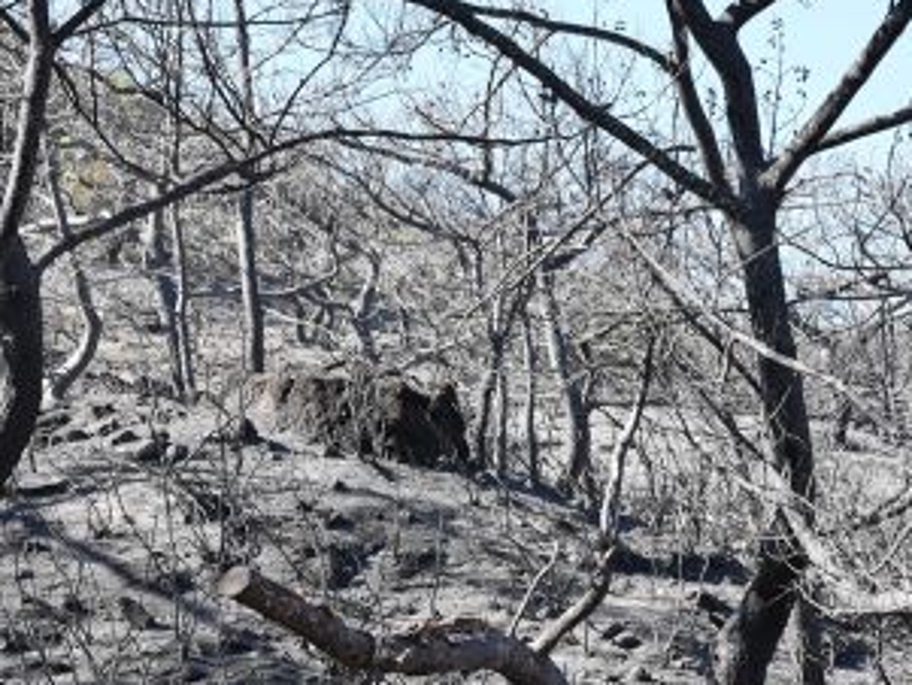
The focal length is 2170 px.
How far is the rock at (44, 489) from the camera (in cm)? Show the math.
Opposite edges: (12, 490), (70, 486)
Physical size ≈ 36.4 cm
Size in the image = sqrt((70 - 12)^2 + (490 - 486)^2) = 58 px
Depth = focal length * physical size / size in the image = 2170 * 36.4 / 58 = 1361.9 cm
